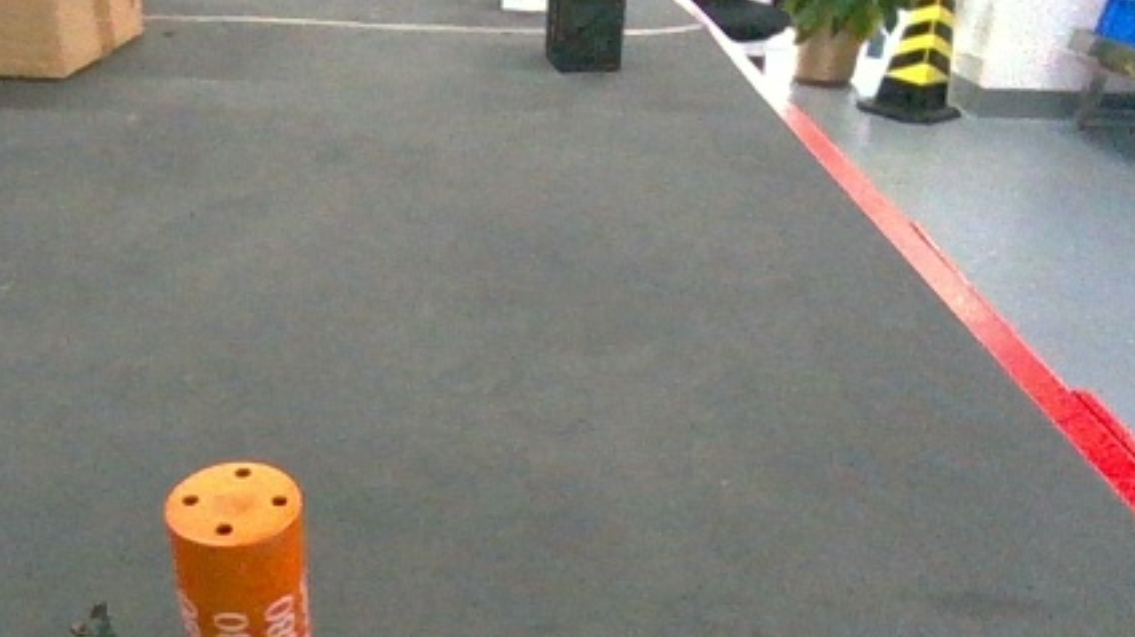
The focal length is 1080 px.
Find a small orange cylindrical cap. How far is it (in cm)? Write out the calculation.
Position in the image: (244, 590)
Opposite edges: (180, 599), (307, 578)
Size in pixels = sqrt((307 - 180)^2 + (599 - 578)^2) = 129 px
Physical size: about 4.3 cm
Depth = focal length * physical size / size in pixels = 1080 * 4.3 / 129 = 36.0 cm
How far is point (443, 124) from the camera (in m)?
1.050
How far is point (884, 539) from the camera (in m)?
0.483
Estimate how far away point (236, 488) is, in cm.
36.6
